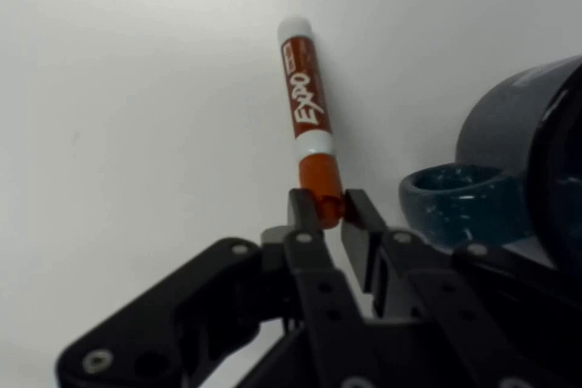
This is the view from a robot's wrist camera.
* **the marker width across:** 0.6 in
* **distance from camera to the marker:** 7.3 in
